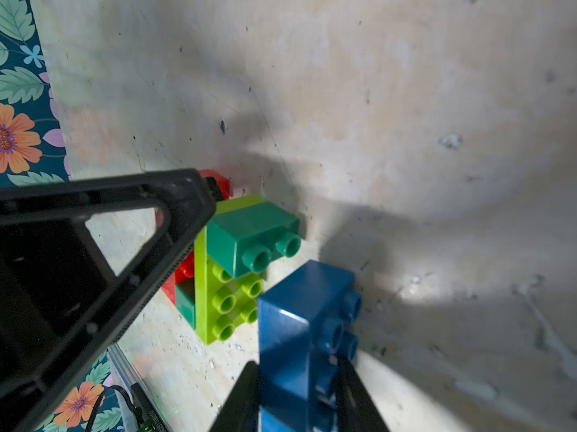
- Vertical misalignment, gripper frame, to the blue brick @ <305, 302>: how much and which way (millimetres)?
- 30 millimetres up.
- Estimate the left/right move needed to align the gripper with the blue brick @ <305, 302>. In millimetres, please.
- 4 millimetres to the right, more or less.
